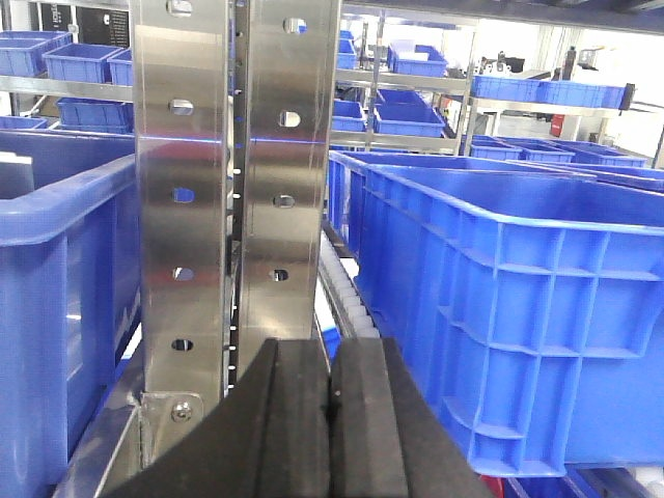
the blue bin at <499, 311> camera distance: 30 cm
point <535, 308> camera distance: 30 cm
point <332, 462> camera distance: 8 cm
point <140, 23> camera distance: 25 cm
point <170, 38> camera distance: 25 cm
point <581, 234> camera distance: 28 cm
